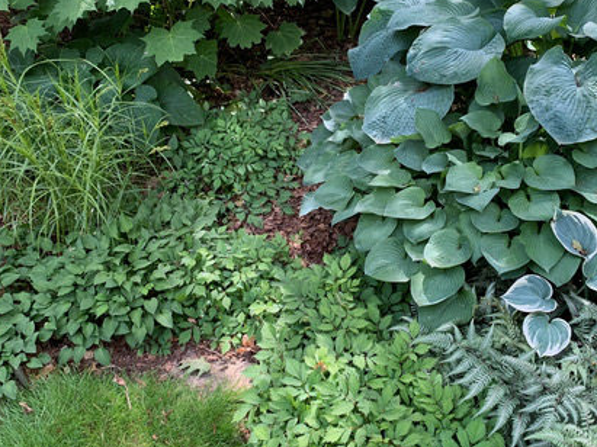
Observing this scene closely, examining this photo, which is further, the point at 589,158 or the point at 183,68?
the point at 183,68

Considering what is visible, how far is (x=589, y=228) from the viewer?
2.00m

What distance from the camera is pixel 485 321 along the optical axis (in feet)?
7.14

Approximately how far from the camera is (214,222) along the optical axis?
2.79m

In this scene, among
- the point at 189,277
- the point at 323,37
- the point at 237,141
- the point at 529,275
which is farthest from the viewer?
the point at 323,37

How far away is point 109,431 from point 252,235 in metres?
0.90

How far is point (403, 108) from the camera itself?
243cm

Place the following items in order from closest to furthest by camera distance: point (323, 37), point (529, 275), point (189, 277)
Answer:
point (529, 275) → point (189, 277) → point (323, 37)

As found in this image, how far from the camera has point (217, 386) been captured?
2316 mm

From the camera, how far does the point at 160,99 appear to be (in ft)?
10.3

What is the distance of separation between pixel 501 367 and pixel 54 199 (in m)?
1.75

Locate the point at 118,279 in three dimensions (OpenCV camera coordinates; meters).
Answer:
(-0.65, 0.20, 2.41)

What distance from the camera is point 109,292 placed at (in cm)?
244

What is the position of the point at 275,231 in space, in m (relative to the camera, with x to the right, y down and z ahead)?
(-0.10, 0.03, 2.81)

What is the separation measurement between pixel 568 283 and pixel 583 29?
880 mm

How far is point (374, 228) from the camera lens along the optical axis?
2.38 metres

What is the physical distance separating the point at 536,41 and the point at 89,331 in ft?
6.61

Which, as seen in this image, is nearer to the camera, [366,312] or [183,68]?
[366,312]

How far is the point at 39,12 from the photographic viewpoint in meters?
3.09

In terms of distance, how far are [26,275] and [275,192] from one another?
1.05m

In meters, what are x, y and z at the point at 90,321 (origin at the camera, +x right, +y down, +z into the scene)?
(-0.76, 0.36, 2.45)

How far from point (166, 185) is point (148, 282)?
0.60 m
